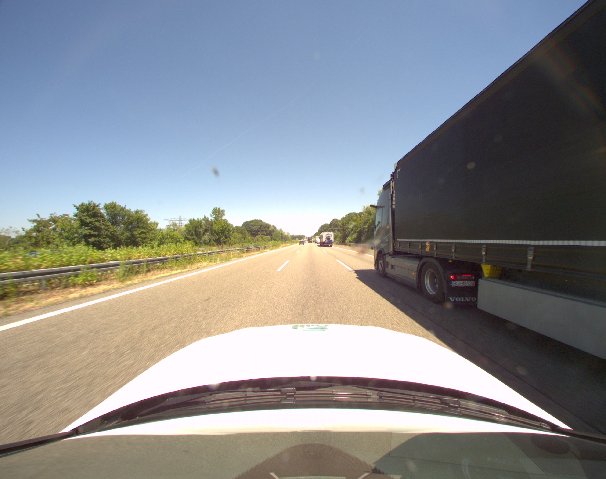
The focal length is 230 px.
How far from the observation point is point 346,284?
7886 mm

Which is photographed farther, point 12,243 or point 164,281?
point 12,243

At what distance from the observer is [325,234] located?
54084 mm

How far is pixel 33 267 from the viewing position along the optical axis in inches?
263

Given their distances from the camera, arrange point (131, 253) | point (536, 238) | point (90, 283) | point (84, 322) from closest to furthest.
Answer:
point (536, 238)
point (84, 322)
point (90, 283)
point (131, 253)

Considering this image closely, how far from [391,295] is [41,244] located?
43310mm

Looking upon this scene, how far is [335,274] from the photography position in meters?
9.93

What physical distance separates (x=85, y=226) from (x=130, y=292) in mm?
38040

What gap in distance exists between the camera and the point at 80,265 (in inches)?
316

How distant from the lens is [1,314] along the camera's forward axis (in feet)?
16.4

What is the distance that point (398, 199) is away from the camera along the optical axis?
750cm

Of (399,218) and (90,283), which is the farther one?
(90,283)

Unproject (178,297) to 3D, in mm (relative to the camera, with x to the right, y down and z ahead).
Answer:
(-3672, 1658, 6467)

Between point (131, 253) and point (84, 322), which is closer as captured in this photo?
point (84, 322)

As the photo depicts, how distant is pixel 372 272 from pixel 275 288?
5078mm

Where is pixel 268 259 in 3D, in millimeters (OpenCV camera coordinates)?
(-3162, 1768, 18586)

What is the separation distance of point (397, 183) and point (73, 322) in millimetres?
9145

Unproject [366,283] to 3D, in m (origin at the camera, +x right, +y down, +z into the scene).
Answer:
(2.08, 1.56, 7.90)

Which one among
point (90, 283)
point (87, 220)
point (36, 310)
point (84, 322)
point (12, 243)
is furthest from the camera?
point (87, 220)

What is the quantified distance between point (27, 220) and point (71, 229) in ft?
17.5

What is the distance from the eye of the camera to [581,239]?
2.43 metres

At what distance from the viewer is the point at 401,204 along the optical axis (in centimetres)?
746

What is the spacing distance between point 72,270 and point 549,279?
12.3 m
